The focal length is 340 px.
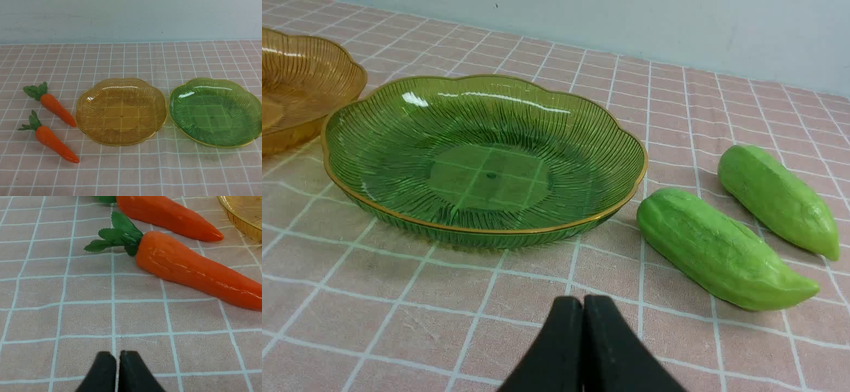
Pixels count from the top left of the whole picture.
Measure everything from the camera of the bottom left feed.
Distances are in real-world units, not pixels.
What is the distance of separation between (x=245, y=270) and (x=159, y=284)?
8.6 cm

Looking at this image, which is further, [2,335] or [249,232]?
[249,232]

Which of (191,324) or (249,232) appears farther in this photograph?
(249,232)

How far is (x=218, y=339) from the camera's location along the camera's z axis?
282 mm

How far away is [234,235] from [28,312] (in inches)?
9.38

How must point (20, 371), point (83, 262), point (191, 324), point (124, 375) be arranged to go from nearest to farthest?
1. point (124, 375)
2. point (20, 371)
3. point (191, 324)
4. point (83, 262)

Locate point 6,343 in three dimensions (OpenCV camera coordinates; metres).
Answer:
(-0.104, 0.041, 0.281)

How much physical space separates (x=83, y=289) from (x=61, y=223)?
13.0cm

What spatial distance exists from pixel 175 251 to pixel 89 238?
4.71 inches

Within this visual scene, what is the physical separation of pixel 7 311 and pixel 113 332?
0.333ft

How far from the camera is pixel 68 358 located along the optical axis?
26.8 centimetres

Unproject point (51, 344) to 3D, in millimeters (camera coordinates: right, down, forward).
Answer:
(-65, 42, 279)

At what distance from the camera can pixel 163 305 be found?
311 mm

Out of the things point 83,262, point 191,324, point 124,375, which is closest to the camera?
point 124,375

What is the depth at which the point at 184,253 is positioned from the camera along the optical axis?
0.32 metres

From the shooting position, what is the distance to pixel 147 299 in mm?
317

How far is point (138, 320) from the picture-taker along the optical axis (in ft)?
0.98

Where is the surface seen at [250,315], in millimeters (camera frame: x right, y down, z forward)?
(102, 18, 301)

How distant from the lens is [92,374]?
9.7cm

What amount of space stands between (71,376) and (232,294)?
152 mm

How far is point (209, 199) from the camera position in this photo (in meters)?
0.46

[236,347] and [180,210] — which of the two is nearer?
[236,347]

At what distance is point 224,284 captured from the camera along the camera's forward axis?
0.30 meters
